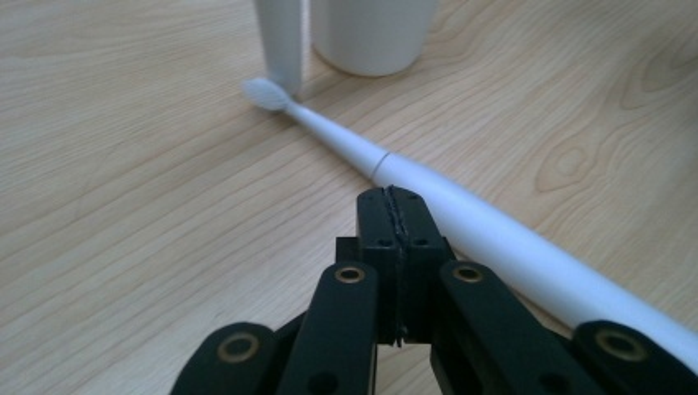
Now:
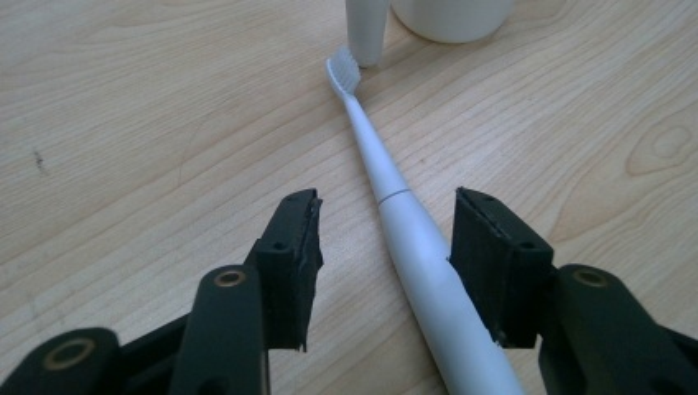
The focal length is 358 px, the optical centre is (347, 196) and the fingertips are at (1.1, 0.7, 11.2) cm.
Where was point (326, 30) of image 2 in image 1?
[248, 64]
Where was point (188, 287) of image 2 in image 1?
[76, 334]
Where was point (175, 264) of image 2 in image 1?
[62, 308]
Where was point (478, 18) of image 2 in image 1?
[391, 52]
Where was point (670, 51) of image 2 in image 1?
[561, 85]
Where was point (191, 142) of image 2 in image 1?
[95, 173]
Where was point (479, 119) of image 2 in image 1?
[400, 144]
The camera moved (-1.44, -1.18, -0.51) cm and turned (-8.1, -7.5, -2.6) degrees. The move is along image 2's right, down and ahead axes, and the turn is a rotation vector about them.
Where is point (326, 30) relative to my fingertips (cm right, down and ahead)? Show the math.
In image 1: (248, 64)
Lens distortion: small
Corrected for the turn = (248, 64) rotated by (8.1, 7.5, 2.6) degrees = (300, 4)
Disparity in x = 300 − 326 = -26 px
Pixels from centre = 300 − 347 = -47 px
Depth = (focal length × move right − pixels from centre × move ahead) / disparity = (358 × (-1.44) − (-47) × (-0.51)) / (-26) = (-515.52 − 23.97) / (-26) = -539.49 / (-26) = 20.7 cm
Right of the camera = (x − centre x) × depth / focal length = (326 − 347) × 20.7 / 358 = -1.2 cm
Down from the camera = (y − centre y) × depth / focal length = (30 − 196) × 20.7 / 358 = -9.6 cm
Offset = (right, down, depth) − fingertips = (-1.2, -9.6, 20.7) − (1.1, 0.7, 11.2) = (-2.3, -10.3, 9.5) cm
Would the fingertips close on that exact spot? no
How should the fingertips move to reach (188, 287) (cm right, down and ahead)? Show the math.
In image 1: (76, 334)
Lens distortion: small
Corrected for the turn = (76, 334) rotated by (8.1, 7.5, 2.6) degrees = (148, 260)
Disparity in x = 148 − 188 = -40 px
Pixels from centre = 148 − 347 = -199 px
Depth = (focal length × move right − pixels from centre × move ahead) / disparity = (358 × (-1.44) − (-199) × (-0.51)) / (-40) = (-515.52 − 101.49) / (-40) = -617.01 / (-40) = 15.4 cm
Right of the camera = (x − centre x) × depth / focal length = (188 − 347) × 15.4 / 358 = -6.8 cm
Down from the camera = (y − centre y) × depth / focal length = (287 − 196) × 15.4 / 358 = 3.9 cm
Offset = (right, down, depth) − fingertips = (-6.8, 3.9, 15.4) − (1.1, 0.7, 11.2) = (-7.9, 3.2, 4.2) cm
Would the fingertips close on that exact spot? no
